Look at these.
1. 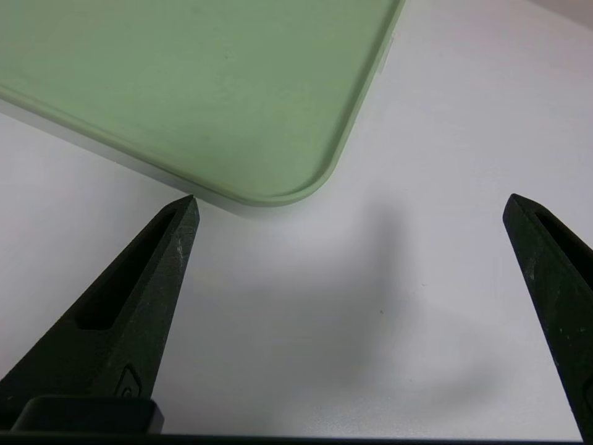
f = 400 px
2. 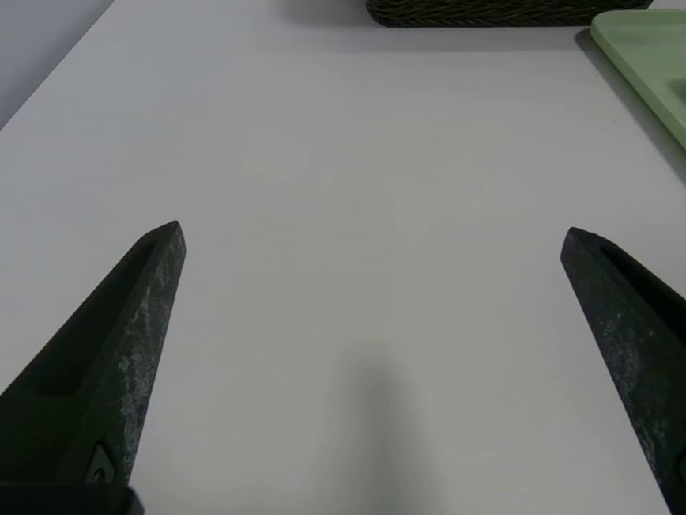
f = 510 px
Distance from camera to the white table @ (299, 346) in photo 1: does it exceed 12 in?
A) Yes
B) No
B
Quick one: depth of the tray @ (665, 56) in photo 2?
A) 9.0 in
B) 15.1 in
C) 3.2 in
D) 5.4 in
B
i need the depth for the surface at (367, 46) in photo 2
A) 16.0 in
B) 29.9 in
A
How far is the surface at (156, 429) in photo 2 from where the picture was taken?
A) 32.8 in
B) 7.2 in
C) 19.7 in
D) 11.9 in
B
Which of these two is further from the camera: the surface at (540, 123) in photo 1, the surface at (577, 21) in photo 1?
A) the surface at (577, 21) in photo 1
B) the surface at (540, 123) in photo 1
A
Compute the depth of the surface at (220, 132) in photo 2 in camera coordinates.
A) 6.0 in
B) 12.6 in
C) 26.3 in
B
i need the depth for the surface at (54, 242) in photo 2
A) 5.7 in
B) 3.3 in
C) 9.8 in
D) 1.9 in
C
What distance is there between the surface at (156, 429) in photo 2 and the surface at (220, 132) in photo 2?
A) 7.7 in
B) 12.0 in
A
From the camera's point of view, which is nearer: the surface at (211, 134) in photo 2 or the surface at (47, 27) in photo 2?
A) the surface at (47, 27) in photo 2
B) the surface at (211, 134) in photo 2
B
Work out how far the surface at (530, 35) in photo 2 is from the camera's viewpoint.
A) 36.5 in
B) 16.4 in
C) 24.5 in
B
